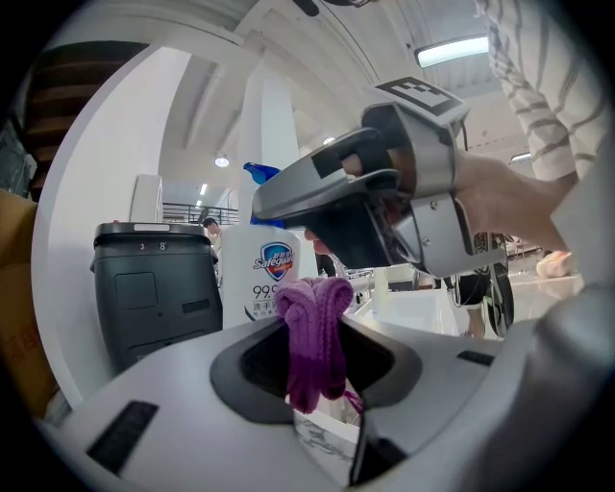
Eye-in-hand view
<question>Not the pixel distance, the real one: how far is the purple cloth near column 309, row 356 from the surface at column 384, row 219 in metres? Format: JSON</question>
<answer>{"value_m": 0.118}</answer>
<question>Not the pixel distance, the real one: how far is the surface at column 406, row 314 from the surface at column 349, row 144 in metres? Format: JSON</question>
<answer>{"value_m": 1.035}</answer>
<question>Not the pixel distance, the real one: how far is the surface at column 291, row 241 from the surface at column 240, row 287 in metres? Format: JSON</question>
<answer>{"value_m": 0.059}</answer>
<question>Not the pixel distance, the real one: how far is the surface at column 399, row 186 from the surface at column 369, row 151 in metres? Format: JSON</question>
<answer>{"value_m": 0.036}</answer>
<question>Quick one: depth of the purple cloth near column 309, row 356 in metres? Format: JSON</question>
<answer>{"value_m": 0.061}</answer>
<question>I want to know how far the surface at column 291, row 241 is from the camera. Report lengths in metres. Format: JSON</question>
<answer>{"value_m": 0.132}</answer>
